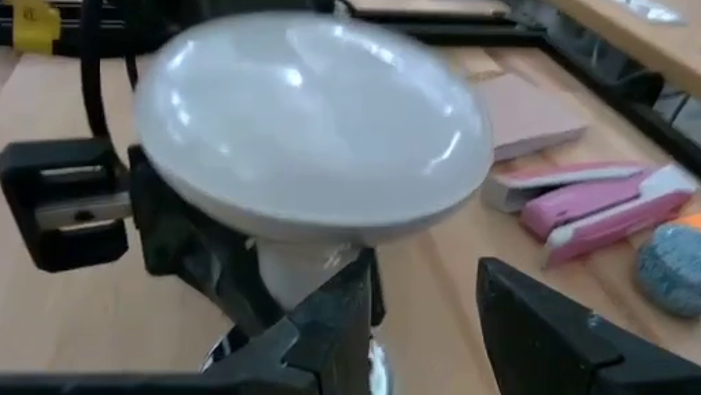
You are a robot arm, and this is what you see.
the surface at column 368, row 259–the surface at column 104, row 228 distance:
12.5 centimeters
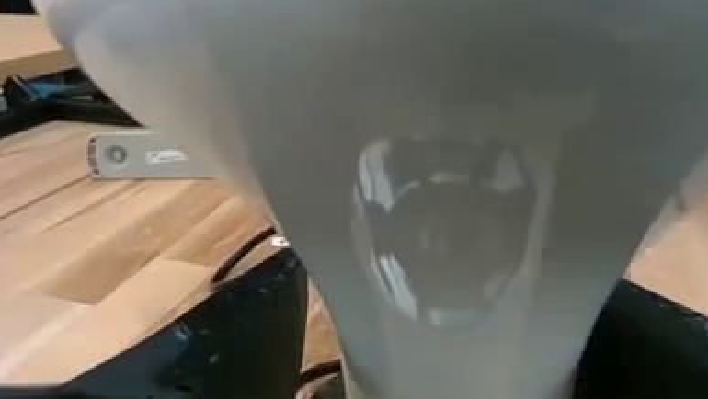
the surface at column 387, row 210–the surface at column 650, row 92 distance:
2.8 centimeters
